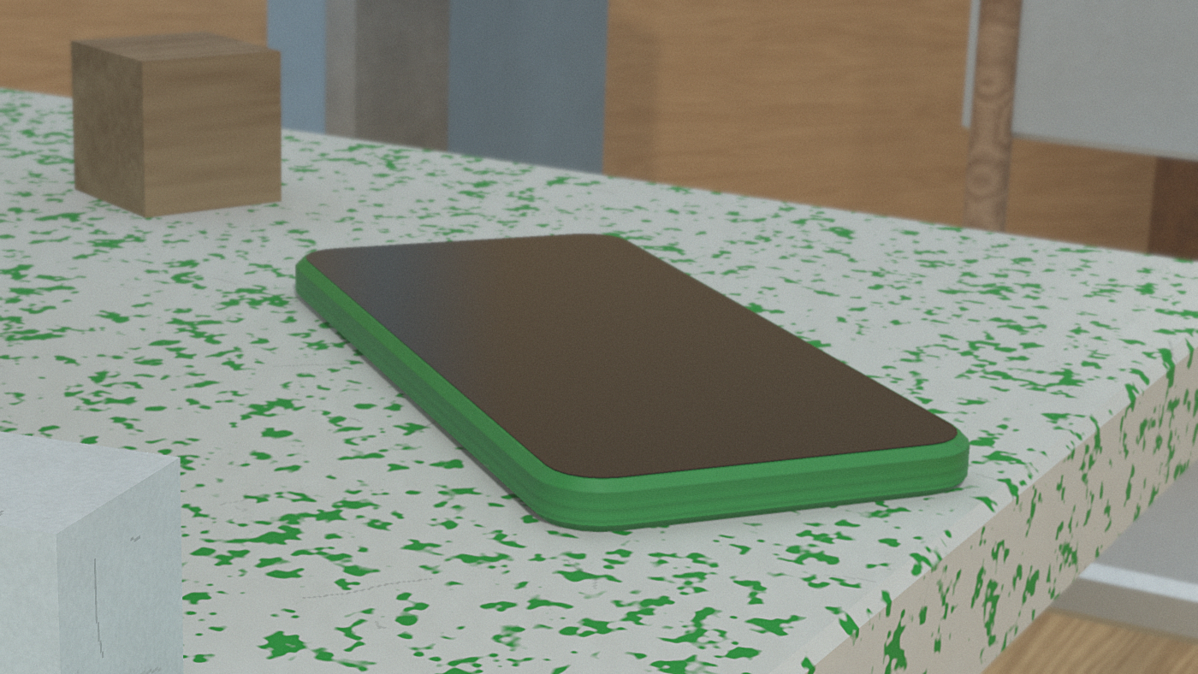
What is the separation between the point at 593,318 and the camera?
411 mm

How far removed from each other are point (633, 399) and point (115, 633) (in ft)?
0.41

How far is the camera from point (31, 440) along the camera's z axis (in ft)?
0.90

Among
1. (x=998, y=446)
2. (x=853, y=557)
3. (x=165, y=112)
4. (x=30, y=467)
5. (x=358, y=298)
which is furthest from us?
(x=165, y=112)

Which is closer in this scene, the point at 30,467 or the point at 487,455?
the point at 30,467

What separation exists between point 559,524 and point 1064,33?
1.18 m

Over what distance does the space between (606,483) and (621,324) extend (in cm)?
8.5

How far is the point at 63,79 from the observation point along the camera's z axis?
2692mm

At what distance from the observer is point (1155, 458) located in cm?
43.0

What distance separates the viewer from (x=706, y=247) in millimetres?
504

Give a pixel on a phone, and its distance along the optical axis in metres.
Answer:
[625,383], 0.373 metres

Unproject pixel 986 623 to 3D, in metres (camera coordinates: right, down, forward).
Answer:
(0.060, 0.044, 0.353)

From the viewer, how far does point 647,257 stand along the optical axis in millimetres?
458

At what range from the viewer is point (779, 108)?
2961mm

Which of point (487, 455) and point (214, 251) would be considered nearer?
point (487, 455)

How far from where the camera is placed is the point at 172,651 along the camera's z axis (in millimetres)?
273

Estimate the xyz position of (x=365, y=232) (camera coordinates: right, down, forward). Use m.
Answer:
(-0.052, -0.023, 0.507)

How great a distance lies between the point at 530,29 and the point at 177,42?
1926 millimetres
